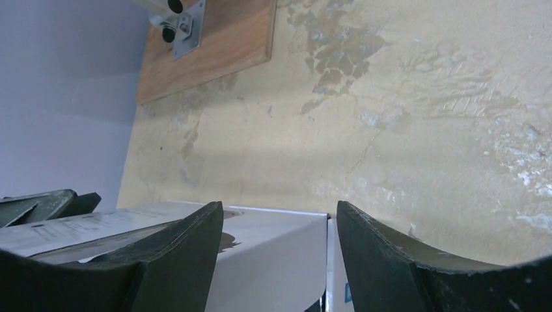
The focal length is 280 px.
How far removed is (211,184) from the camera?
434 mm

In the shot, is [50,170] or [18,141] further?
[50,170]

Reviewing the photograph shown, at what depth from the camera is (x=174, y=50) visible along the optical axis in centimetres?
56.3

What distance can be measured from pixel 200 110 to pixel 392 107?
1.105ft

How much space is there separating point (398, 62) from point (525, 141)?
4.79 inches

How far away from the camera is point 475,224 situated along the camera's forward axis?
0.207 m

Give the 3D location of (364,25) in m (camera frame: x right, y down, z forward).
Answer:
(0.088, -0.143, 0.297)

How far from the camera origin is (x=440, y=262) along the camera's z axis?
0.069 m

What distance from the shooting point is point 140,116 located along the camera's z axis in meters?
0.666

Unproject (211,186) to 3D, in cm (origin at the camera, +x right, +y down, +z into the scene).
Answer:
(-10.6, 4.0, 43.1)

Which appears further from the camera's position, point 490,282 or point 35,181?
point 35,181

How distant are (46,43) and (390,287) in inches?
30.51

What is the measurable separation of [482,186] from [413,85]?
0.337 ft

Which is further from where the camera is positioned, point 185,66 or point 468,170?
point 185,66

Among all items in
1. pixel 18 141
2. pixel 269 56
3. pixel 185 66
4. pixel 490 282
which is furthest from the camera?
pixel 18 141

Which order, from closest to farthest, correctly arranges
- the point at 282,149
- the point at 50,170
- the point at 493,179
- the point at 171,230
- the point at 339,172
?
the point at 171,230 → the point at 493,179 → the point at 339,172 → the point at 282,149 → the point at 50,170

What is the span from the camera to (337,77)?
310 mm

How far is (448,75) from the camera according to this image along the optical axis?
0.236 metres

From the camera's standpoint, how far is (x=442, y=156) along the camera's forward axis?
0.228m

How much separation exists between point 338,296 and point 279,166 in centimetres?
16.4

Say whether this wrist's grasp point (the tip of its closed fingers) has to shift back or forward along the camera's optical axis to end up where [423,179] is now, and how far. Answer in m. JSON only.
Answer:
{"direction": "forward", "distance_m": 0.087}

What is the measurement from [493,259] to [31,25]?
2.696 feet

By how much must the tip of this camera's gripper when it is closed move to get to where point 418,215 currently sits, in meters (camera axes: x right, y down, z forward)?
(0.116, 0.020, 0.085)

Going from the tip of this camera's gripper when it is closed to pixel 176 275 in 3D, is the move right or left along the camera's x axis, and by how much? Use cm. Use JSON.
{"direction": "left", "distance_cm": 2.9}

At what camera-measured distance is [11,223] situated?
28.5cm

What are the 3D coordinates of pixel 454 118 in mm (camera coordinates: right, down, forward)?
(140, -34, 227)

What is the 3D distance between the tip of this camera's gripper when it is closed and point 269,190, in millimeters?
202
